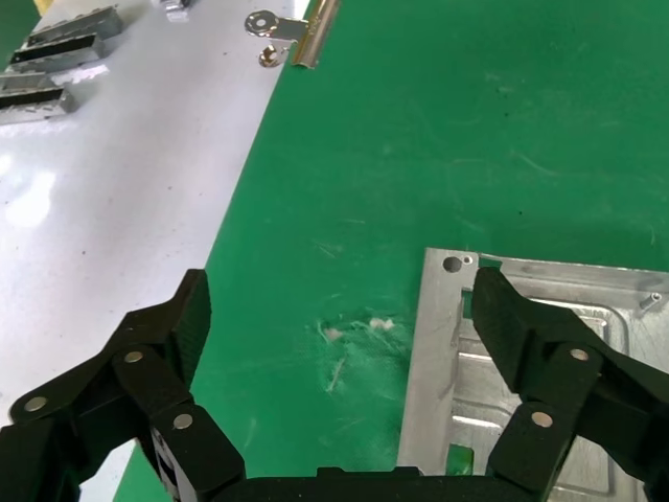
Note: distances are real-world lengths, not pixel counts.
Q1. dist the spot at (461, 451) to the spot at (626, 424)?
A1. 0.107 meters.

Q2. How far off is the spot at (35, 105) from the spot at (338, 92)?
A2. 0.417 meters.

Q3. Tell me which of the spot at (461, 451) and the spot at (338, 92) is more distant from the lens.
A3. The spot at (338, 92).

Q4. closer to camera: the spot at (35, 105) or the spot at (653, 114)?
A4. The spot at (653, 114).

